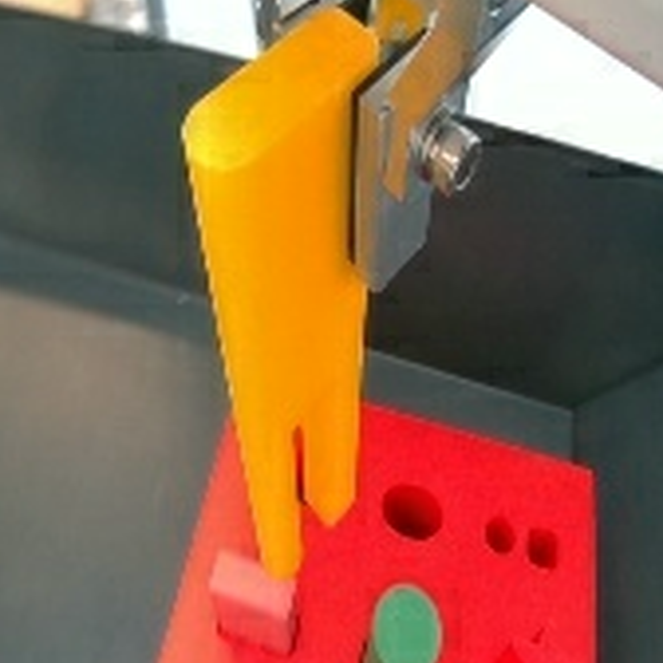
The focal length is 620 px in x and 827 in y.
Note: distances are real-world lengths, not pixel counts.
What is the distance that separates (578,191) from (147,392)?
313mm

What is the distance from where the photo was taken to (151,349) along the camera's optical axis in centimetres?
47.0

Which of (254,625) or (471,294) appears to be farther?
(471,294)

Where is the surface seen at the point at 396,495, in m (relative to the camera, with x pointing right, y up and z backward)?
(0.040, -0.076, -0.382)

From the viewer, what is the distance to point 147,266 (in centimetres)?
49.3

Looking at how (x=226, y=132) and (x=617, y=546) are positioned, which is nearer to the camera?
(x=226, y=132)

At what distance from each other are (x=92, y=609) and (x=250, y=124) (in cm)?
33.9

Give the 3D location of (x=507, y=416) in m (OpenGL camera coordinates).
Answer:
(0.130, -0.047, -0.457)

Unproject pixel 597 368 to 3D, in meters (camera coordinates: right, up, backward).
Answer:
(0.190, -0.020, -0.440)

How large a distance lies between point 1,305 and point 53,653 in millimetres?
216

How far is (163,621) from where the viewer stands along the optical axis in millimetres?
381

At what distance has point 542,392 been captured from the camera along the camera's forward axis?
460 millimetres

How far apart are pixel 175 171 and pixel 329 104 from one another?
13.50 inches

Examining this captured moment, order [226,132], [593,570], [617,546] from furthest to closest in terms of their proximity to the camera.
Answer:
[617,546] > [593,570] > [226,132]

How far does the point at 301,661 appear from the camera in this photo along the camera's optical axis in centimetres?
32.8

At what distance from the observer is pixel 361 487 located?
14.74 inches

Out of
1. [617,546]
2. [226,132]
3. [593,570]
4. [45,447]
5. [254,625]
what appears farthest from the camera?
[45,447]

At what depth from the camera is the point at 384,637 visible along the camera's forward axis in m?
0.287

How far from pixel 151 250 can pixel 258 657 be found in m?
0.258

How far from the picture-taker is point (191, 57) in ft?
1.308

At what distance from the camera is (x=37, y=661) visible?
1.207 feet

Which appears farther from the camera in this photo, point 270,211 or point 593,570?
point 593,570

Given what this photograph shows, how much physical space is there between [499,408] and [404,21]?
0.217 m
